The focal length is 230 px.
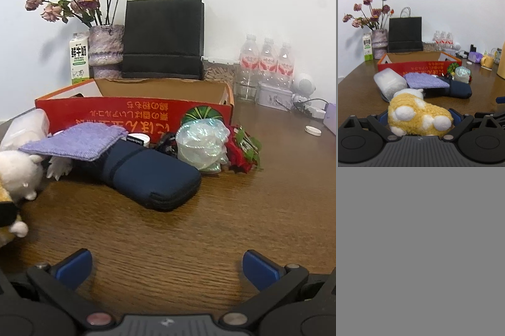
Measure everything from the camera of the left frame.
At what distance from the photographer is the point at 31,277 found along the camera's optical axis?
2.73 inches

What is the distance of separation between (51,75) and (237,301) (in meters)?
1.117

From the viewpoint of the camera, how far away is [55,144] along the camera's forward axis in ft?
0.768

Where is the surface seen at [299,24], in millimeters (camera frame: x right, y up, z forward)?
(453, 525, 604)

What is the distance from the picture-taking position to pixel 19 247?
16.8 cm

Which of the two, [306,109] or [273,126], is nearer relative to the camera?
[273,126]

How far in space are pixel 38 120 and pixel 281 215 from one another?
0.334 meters

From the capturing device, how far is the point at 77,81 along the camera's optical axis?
80.4 cm

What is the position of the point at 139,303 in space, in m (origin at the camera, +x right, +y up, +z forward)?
(-0.020, -0.089, 0.134)

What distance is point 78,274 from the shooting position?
0.108 meters

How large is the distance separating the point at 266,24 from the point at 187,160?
70.8 centimetres

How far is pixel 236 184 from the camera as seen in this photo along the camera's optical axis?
0.265 meters

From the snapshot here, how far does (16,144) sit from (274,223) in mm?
319

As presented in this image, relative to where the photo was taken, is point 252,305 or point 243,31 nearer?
point 252,305

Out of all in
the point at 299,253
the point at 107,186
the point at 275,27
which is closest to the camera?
the point at 299,253

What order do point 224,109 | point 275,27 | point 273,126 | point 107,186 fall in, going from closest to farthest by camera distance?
point 107,186 < point 224,109 < point 273,126 < point 275,27

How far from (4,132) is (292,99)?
816 millimetres

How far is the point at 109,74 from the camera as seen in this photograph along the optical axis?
764 millimetres

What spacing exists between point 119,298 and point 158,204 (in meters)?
0.094

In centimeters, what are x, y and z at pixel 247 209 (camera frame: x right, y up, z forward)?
(8.1, -4.1, 22.5)

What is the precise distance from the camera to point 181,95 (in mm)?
531

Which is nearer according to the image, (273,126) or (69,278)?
(69,278)

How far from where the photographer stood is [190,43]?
64.7 centimetres
